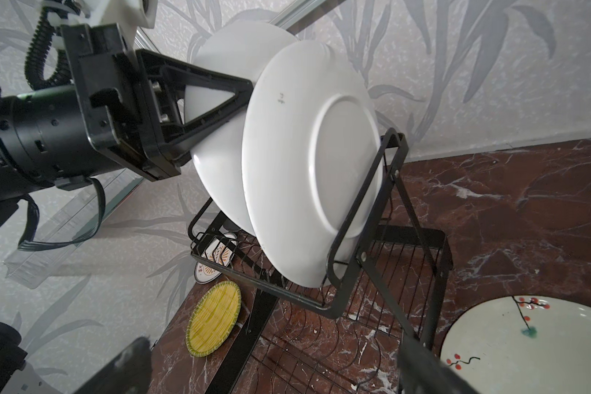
real length of the white plate seen at column 311, row 131 (mm):
163
point-to-point distance the white plate seen at column 311, row 131–the cream plate seen at column 242, row 45 (mm):
91
